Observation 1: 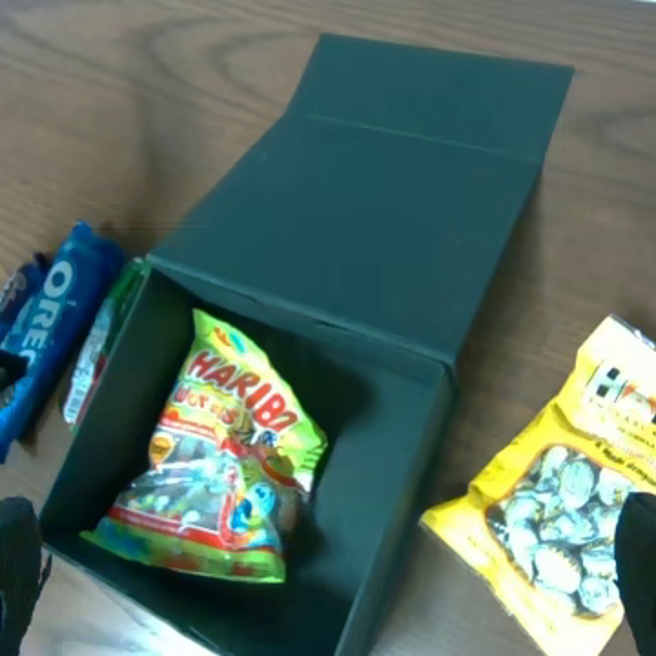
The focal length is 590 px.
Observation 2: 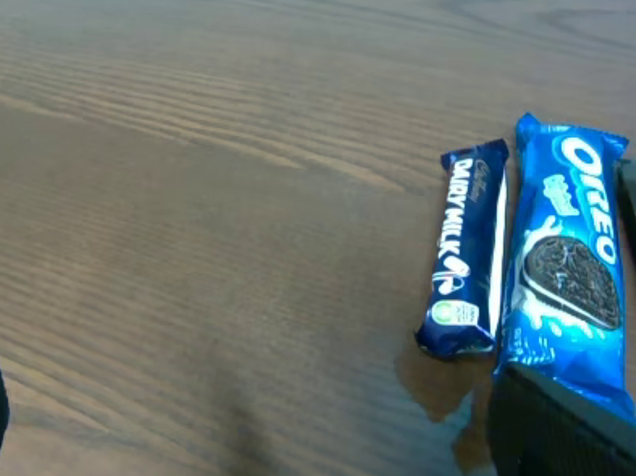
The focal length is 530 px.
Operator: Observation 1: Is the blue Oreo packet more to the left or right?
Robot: left
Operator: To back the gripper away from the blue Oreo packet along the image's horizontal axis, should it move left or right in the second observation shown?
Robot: left
